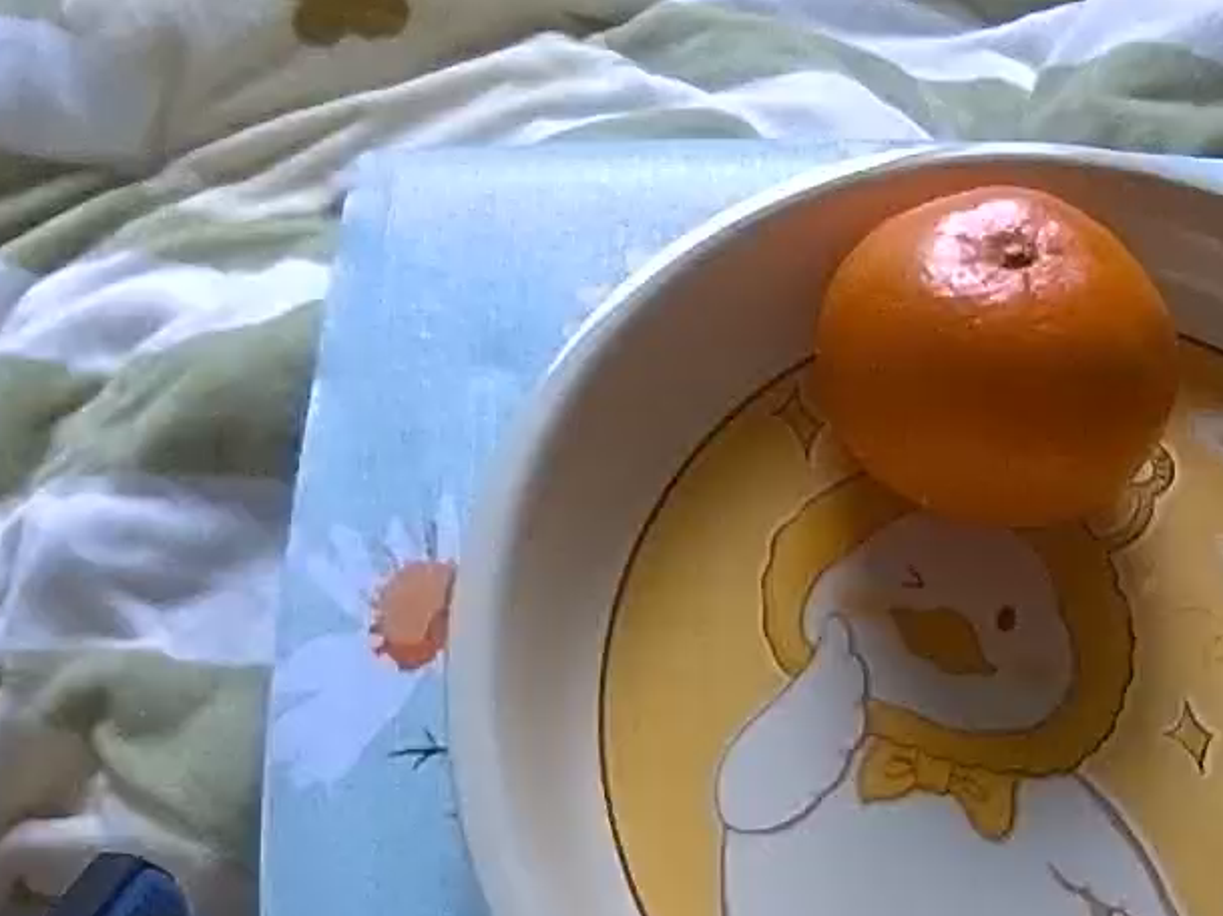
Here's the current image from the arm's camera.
**How wide does the mandarin at (999, 370) measure? Tell me briefly.**
Something like 5.6 cm.

**dist the cream duck plate at (876, 824) to the mandarin at (999, 370)? Tell me briefly.**
Close to 7.1 cm.

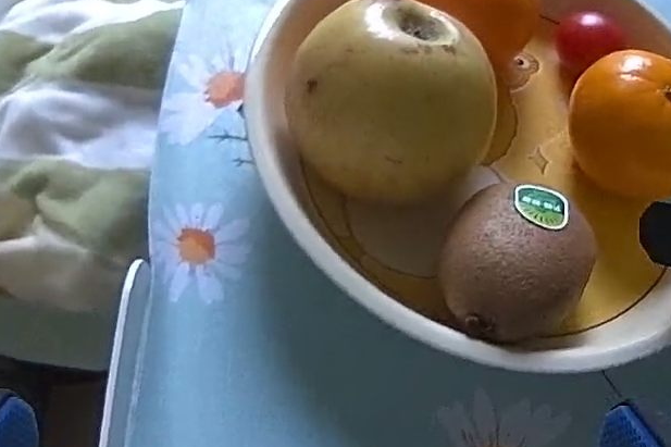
**How wide does the kiwi measure? Tell me briefly.**
Something like 4.5 cm.

**dist the kiwi at (517, 253) to the small red tomato at (588, 38)? Tell me briefly.**
Close to 12.9 cm.

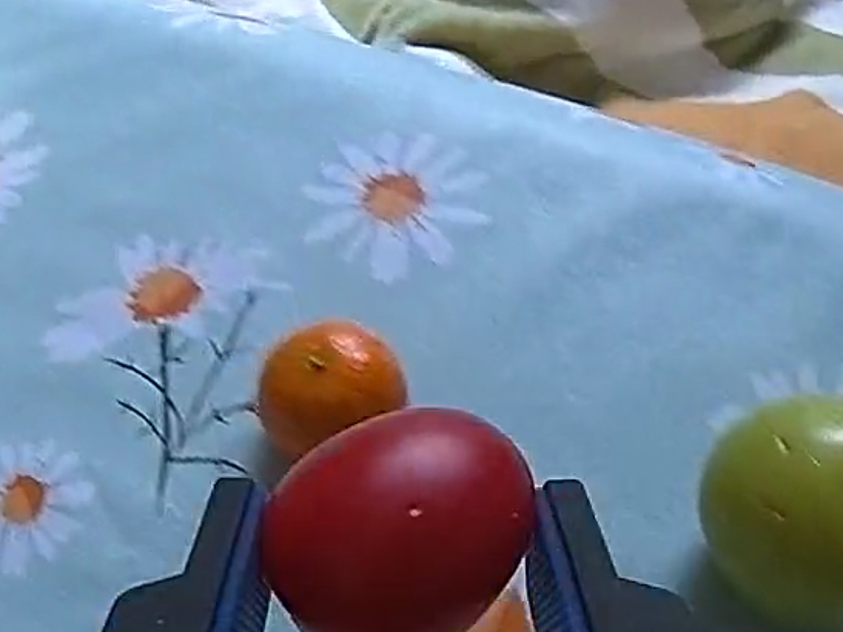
**How wide does the red tomato at (392, 531) measure? Tell me briefly.**
Something like 3.4 cm.

**dist the red tomato at (392, 531) to the green apple at (812, 497)? Tell me briefly.**
Close to 11.7 cm.

